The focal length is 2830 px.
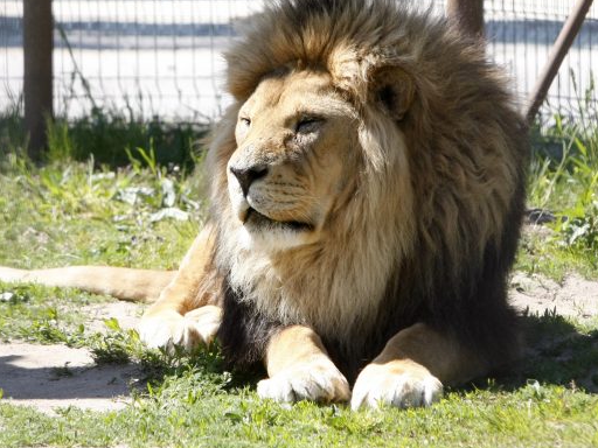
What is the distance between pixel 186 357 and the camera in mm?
9946

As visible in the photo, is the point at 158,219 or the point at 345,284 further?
the point at 158,219

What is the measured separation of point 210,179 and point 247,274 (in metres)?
0.61

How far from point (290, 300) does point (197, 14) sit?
12.1 m

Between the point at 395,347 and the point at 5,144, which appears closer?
the point at 395,347

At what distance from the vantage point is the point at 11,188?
52.1 feet

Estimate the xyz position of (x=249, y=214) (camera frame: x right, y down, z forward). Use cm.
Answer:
(-16, -3, 912)

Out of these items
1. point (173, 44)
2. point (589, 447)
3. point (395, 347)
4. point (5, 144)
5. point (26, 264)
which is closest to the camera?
point (589, 447)

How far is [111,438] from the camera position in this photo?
27.4 feet

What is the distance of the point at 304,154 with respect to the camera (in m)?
9.01

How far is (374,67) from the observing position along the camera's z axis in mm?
9303

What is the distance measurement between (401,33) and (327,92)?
384 mm

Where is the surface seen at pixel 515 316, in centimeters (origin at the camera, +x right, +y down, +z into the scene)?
(76, 33, 996)

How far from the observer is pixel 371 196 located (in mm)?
9220

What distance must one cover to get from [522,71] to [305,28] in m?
11.5

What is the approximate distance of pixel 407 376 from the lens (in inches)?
339

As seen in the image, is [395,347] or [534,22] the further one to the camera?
[534,22]

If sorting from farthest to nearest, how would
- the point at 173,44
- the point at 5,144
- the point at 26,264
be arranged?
1. the point at 173,44
2. the point at 5,144
3. the point at 26,264

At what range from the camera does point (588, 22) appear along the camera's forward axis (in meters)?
17.7

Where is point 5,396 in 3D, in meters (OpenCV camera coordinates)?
(-0.99, 0.58, 9.55)

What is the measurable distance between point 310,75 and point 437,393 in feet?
4.57

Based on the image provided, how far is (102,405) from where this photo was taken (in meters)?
9.28

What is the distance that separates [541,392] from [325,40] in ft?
4.89
